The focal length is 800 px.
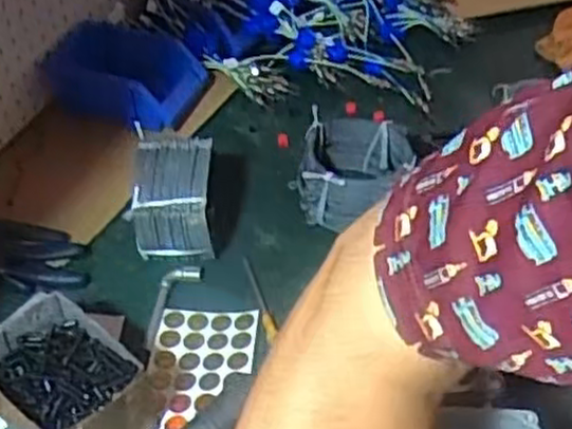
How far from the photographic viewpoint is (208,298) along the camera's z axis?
2.777 feet

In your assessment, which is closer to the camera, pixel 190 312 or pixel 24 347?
pixel 24 347

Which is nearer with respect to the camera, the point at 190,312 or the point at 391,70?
the point at 190,312

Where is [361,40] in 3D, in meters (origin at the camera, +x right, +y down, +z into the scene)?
(0.107, -0.247, 1.138)

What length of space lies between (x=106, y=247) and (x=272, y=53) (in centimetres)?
35.9

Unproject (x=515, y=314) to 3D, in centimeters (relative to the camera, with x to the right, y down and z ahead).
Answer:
(8.3, 3.6, 29.2)

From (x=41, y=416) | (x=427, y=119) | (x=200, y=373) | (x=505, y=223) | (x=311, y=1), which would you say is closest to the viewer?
(x=505, y=223)

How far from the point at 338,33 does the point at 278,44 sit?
0.361ft

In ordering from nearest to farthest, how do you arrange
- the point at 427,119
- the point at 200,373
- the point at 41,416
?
the point at 41,416 → the point at 200,373 → the point at 427,119

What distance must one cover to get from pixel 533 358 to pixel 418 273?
54 millimetres

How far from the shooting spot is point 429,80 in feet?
3.637

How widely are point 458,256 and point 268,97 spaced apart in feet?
2.594

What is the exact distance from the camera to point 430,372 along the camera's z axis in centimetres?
33.9

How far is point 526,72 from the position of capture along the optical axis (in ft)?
3.944

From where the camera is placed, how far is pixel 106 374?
696 millimetres

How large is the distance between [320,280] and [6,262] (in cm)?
55.5

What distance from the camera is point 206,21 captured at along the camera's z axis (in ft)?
3.582

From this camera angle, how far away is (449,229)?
12.06 inches

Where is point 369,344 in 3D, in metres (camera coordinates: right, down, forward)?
(0.035, 0.054, 0.331)

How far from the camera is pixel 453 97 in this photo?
1100mm

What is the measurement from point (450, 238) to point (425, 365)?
0.202 ft

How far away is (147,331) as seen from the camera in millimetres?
816

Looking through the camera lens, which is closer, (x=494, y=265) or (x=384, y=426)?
(x=494, y=265)
